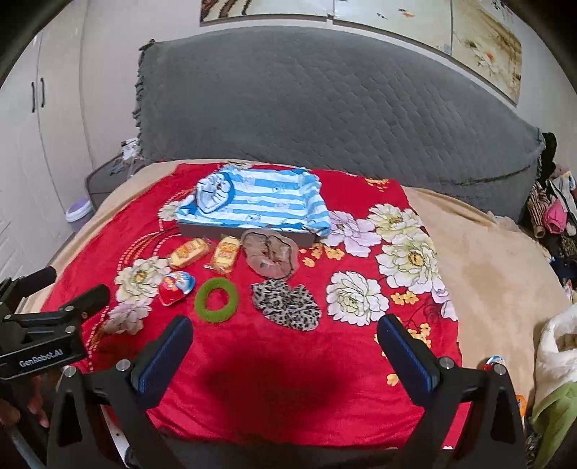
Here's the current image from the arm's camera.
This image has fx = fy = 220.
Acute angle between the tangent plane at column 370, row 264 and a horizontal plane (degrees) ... 0
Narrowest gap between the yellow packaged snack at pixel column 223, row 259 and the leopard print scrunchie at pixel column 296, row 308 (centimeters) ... 8
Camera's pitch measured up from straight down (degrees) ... 51
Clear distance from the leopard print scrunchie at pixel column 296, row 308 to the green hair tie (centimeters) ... 3
